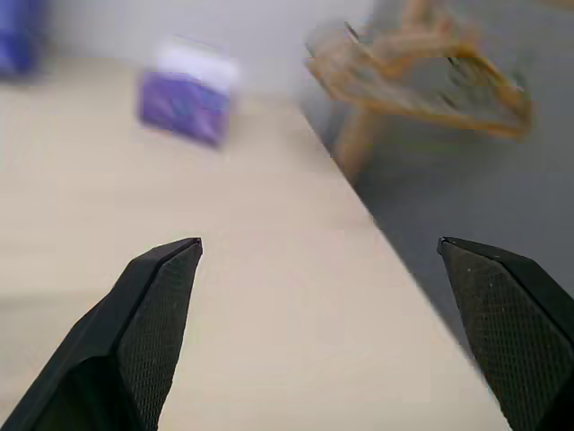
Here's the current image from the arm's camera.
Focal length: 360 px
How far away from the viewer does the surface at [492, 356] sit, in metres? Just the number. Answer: 0.078
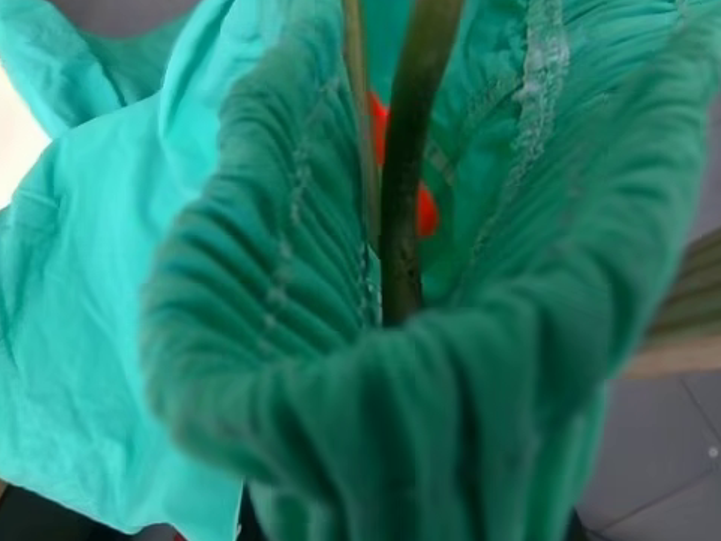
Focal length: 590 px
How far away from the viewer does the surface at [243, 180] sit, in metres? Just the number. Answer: 0.068
